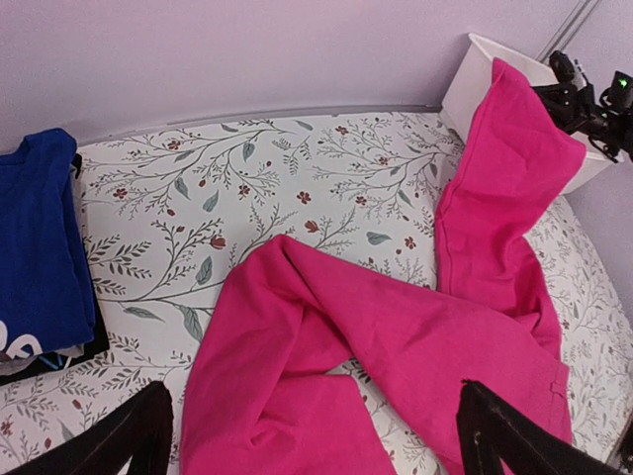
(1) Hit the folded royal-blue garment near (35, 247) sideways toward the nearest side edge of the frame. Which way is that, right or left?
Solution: Left
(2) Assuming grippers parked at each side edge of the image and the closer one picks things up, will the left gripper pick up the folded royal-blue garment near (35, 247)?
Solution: Yes
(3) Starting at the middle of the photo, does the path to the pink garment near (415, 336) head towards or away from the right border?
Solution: Towards
